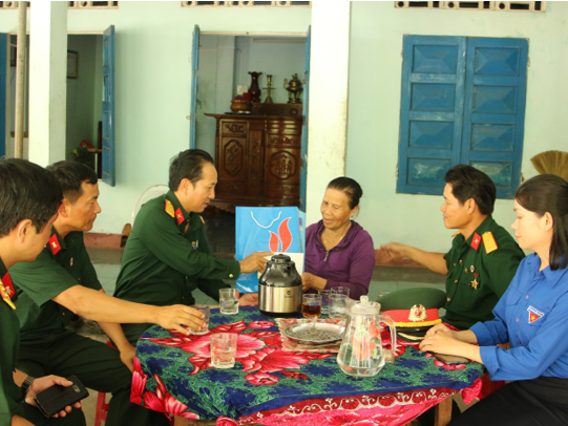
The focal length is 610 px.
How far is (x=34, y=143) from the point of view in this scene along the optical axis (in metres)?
5.40

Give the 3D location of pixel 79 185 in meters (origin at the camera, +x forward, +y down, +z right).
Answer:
(2.43, -0.11, -0.82)

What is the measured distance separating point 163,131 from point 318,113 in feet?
9.60

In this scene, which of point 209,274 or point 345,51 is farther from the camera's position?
point 345,51

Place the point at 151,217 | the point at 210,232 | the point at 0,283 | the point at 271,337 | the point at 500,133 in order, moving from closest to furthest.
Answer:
the point at 0,283
the point at 271,337
the point at 151,217
the point at 500,133
the point at 210,232

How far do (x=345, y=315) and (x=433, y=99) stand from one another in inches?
169

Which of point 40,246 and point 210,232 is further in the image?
point 210,232

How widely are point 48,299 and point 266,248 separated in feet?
3.28

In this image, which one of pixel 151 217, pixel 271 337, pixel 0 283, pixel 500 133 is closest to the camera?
pixel 0 283

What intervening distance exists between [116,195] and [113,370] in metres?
4.64

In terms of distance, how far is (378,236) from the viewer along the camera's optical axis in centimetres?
638

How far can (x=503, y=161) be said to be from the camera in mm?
6139

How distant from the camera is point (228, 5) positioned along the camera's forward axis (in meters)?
6.49

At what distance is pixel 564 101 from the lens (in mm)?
6031

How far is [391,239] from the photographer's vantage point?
6.46 m

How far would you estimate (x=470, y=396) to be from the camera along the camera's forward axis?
6.03 ft

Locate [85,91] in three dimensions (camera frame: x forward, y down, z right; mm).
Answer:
(9476, -1892, -3096)

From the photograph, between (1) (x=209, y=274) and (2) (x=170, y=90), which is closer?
(1) (x=209, y=274)

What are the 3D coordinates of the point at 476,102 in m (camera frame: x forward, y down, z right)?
(6.10, -1.11, 1.93)

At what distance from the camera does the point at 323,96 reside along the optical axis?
4286 mm

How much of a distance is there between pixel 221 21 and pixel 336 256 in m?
4.26

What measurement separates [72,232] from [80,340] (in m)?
0.45

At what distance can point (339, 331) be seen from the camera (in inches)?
81.5
